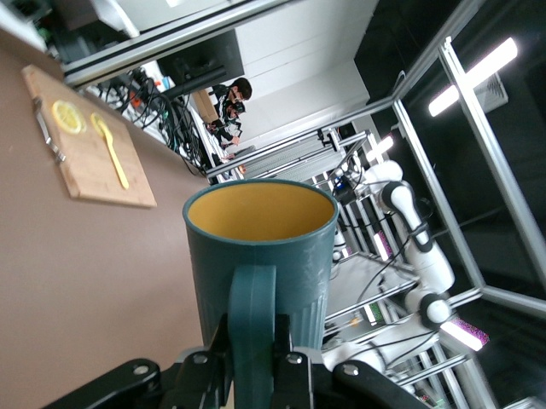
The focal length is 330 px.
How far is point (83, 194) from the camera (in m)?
0.545
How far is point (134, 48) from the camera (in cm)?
65.6
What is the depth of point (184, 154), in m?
1.575
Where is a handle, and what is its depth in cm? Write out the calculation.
Location: (251, 310)
Edges: (230, 336), (273, 337)
Apparent span = √((273 − 230)² + (337 − 336)²) = 43 px
Actual span ≈ 1.7 cm
Distance from the camera = focal length × actual span ÷ apparent span = 330 × 1.7 ÷ 43 = 13.0 cm
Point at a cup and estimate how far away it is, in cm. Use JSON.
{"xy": [260, 233], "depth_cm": 20.9}
